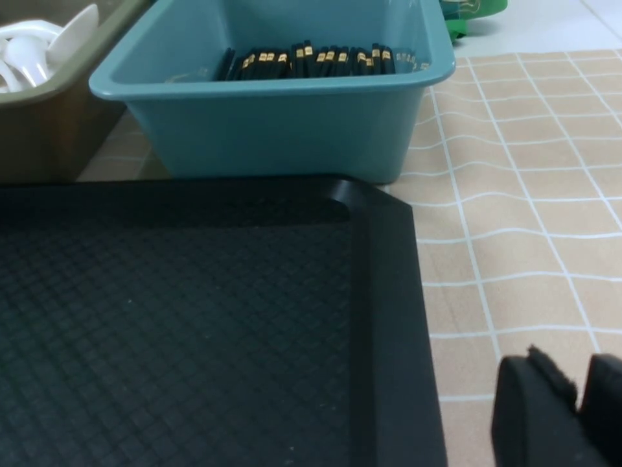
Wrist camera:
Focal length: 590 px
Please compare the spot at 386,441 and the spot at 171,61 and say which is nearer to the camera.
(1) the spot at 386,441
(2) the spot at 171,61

(1) the spot at 386,441

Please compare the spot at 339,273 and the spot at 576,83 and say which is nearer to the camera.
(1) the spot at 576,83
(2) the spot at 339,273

(2) the spot at 339,273

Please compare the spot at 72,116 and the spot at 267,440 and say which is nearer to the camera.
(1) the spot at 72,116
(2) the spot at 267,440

(2) the spot at 267,440

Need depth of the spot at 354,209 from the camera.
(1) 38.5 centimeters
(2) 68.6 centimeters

(1) 38.5 centimeters

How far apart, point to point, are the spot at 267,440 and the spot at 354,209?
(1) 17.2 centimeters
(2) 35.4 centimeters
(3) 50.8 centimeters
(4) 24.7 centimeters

(1) 17.2 centimeters

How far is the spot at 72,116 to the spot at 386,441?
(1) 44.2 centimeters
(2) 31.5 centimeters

(2) 31.5 centimeters

